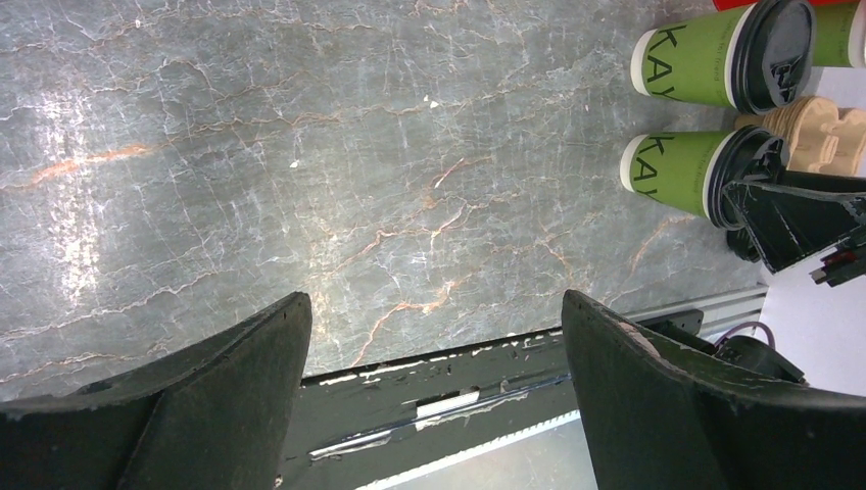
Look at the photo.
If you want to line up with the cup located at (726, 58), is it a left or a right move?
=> Right
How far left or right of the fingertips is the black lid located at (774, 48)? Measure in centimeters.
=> Right: 25.3 cm
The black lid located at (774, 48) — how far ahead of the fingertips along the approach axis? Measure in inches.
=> 9.4 in
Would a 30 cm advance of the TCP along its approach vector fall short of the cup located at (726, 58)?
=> No
